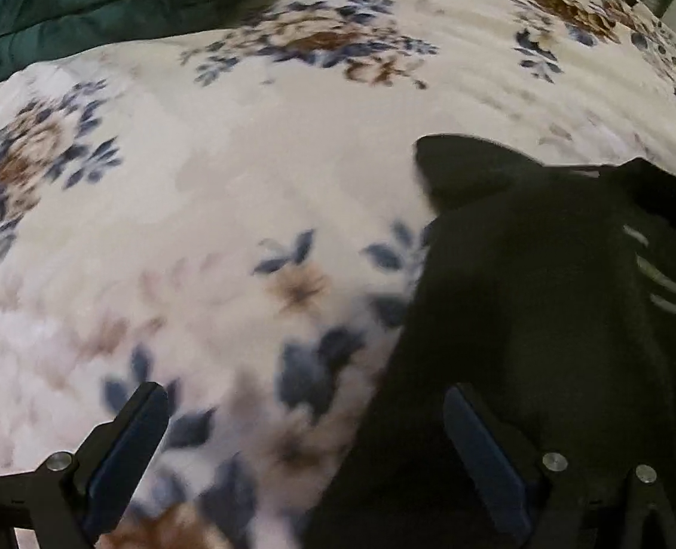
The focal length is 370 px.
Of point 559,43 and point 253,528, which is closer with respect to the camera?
point 253,528

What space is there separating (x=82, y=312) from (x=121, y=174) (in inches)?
3.94

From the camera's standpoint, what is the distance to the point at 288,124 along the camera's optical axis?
0.24 metres

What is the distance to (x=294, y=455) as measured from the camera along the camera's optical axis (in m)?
0.15

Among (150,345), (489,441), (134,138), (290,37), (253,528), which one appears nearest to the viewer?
(489,441)

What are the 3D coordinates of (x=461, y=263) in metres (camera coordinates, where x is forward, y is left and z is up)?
(0.182, -0.063, 0.006)

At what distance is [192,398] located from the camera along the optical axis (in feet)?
0.52

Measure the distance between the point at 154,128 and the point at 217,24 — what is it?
0.16m

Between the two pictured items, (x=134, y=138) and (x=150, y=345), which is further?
(x=134, y=138)

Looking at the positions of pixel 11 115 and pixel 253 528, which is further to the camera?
pixel 11 115

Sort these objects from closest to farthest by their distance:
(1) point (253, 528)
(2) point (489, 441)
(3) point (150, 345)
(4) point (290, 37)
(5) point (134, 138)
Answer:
(2) point (489, 441), (1) point (253, 528), (3) point (150, 345), (5) point (134, 138), (4) point (290, 37)

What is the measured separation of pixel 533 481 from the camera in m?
0.07

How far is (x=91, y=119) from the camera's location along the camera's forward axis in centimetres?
24.3

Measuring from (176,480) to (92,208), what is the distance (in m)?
0.18

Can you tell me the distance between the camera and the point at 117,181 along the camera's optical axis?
0.21m

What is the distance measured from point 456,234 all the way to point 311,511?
0.15 m

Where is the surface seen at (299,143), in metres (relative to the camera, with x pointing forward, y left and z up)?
(0.229, 0.024, 0.085)

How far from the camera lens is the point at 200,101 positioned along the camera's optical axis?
247 millimetres

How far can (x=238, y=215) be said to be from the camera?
20.4 cm

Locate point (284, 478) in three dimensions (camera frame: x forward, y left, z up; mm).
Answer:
(147, 23, -92)

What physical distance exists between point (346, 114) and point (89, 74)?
278mm

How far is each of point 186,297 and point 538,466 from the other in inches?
6.78

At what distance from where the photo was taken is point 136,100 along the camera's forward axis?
251 millimetres
